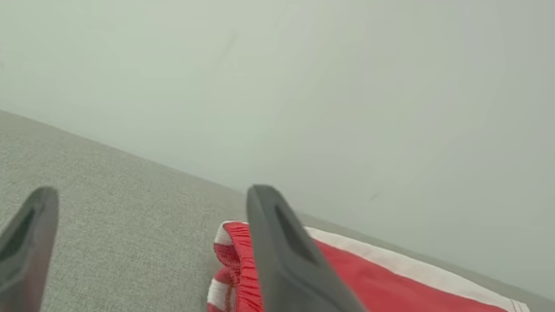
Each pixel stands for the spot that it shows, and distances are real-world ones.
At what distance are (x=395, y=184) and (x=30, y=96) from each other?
544 mm

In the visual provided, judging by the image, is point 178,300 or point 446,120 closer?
point 178,300

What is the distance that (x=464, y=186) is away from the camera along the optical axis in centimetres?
74.0

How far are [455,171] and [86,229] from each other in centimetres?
55.1

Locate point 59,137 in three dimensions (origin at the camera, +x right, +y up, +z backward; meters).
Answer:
(-0.229, 0.021, -0.468)

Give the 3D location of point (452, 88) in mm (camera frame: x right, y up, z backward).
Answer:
(218, 86, -694)

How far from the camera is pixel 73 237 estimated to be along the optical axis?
0.317 meters

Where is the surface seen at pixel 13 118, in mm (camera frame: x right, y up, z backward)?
(-291, 45, -479)

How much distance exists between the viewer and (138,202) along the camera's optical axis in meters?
0.401

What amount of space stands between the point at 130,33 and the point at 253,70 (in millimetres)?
175

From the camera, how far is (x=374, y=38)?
66.5 cm

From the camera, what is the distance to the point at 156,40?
2.085 feet

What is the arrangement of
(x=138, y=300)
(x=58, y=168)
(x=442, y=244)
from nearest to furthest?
(x=138, y=300) < (x=58, y=168) < (x=442, y=244)

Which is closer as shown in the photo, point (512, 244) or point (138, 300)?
point (138, 300)

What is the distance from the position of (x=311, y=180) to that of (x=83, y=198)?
40.8cm

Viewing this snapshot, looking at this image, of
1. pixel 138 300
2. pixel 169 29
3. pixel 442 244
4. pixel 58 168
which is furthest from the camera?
pixel 442 244

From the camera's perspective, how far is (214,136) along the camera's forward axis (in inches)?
27.04

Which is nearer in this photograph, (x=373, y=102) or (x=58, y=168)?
(x=58, y=168)

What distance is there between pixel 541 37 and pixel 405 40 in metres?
0.160

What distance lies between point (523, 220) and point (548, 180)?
64mm

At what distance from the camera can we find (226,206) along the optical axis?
0.476 m

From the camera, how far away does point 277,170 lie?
2.338 ft

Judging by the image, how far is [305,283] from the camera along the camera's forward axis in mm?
81
